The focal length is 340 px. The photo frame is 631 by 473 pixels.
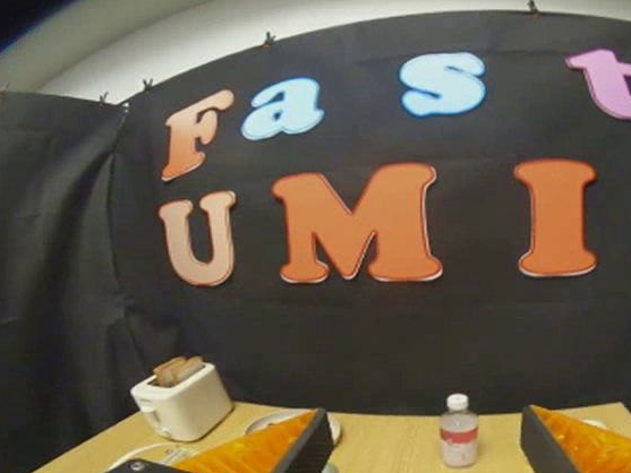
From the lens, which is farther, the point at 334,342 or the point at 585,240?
the point at 334,342

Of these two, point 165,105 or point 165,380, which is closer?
point 165,380

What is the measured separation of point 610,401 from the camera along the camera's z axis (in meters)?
0.514

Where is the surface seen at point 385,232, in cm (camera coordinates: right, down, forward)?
(15.1, -1.0, 74.2)

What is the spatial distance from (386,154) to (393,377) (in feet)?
1.689

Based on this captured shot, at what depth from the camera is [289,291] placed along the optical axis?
2.785 ft

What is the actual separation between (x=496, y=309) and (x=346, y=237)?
0.370m

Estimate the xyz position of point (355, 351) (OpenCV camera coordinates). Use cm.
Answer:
(8.9, 27.0, 77.9)

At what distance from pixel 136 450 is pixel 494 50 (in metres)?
1.253

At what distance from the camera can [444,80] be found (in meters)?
0.687

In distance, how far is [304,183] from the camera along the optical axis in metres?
0.822

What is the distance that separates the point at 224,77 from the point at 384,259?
2.325 ft

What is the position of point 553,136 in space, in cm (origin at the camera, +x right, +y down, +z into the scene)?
(47.1, -24.7, 59.3)

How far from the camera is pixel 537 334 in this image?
60.0cm

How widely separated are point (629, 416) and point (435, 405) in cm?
47.6

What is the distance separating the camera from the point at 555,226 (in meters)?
0.592

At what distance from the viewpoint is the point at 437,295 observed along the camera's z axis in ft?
2.280

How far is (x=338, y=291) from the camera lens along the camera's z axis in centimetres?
79.2

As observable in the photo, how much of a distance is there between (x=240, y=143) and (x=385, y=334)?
0.622m

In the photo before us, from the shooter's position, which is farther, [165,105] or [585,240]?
[165,105]

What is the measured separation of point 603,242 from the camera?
546mm
